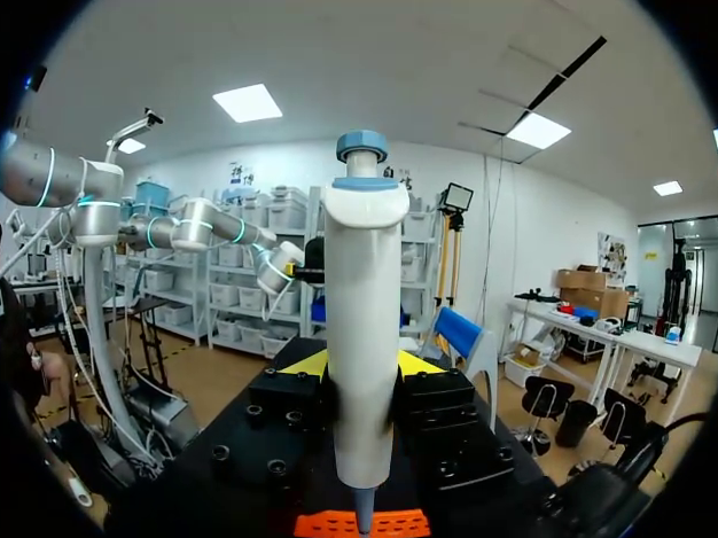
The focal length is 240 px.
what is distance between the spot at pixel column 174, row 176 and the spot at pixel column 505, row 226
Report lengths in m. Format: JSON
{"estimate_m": 4.901}
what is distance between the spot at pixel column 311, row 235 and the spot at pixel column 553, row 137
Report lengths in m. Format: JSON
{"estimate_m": 2.854}
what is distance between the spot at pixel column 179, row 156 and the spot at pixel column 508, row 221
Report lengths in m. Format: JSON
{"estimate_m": 5.014}
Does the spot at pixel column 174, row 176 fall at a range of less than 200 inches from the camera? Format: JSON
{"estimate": true}
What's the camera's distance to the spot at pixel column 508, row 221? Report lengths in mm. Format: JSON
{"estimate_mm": 2658}
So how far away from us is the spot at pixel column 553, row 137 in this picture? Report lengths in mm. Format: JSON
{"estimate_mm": 1704}
